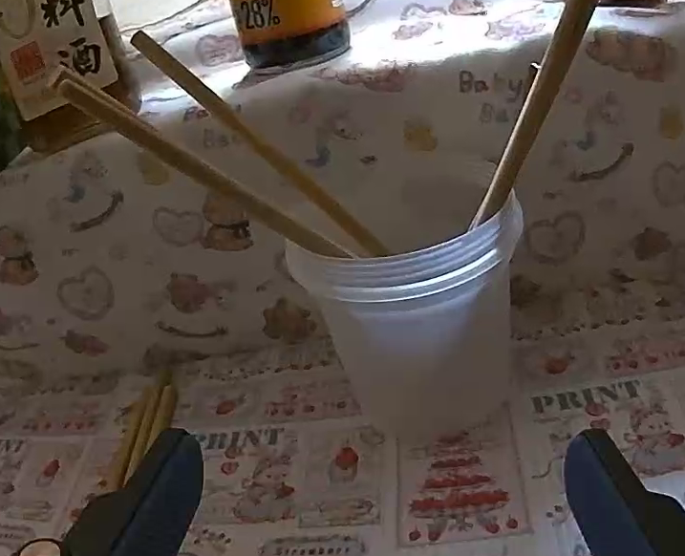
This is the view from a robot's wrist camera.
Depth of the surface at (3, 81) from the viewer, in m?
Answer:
0.274 metres
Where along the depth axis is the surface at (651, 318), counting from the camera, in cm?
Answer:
28.5 centimetres
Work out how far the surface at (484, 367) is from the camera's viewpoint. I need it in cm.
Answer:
24.4 centimetres
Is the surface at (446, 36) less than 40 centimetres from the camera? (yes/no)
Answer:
yes
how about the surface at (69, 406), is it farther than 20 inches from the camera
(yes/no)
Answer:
no
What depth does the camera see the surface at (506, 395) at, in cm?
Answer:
26.5 centimetres
